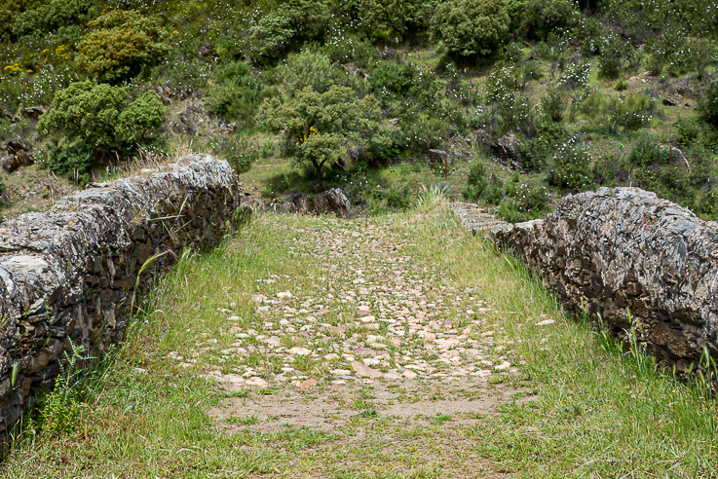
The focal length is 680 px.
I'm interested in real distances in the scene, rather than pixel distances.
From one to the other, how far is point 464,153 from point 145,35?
17.0 m

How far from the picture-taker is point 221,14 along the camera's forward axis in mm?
34881

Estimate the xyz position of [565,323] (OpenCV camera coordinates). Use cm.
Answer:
(213, 92, 762)

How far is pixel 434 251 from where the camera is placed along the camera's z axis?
39.5 ft

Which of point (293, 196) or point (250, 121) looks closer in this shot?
point (293, 196)

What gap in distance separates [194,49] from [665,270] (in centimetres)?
2911

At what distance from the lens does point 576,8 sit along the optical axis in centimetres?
2948

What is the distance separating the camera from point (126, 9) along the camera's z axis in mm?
37655

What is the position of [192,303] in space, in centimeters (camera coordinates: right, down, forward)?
(-187, 71, 736)

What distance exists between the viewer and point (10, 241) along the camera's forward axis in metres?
4.87

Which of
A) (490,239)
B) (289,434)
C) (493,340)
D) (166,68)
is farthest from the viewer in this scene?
(166,68)

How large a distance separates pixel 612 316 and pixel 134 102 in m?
22.3

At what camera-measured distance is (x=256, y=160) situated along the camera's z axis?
23.1 m

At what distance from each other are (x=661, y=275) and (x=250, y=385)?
3.53 meters

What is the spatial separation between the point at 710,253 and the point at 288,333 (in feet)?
12.7

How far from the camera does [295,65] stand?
24.3 meters

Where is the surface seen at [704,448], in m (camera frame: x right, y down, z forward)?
(1.96, 1.22, 4.20)

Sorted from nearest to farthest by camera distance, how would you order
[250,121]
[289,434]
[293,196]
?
[289,434] < [293,196] < [250,121]

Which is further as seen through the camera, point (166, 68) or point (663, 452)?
point (166, 68)

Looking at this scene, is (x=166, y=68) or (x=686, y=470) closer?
(x=686, y=470)

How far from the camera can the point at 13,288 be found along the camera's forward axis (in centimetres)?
424

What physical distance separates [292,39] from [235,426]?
1063 inches

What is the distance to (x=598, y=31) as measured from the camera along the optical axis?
28.0 m
